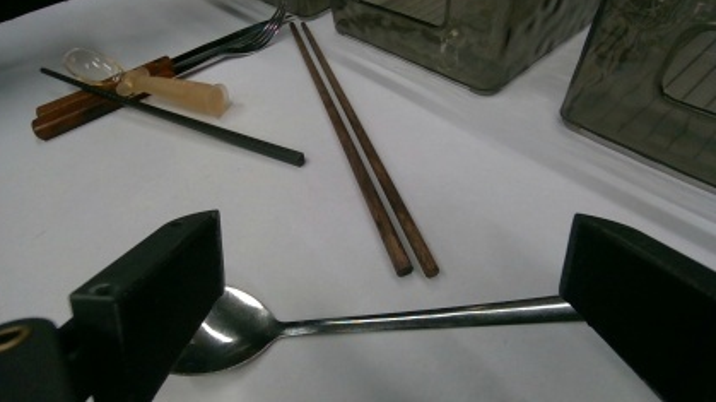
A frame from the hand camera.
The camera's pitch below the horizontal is 50°.
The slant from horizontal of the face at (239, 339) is 5°.
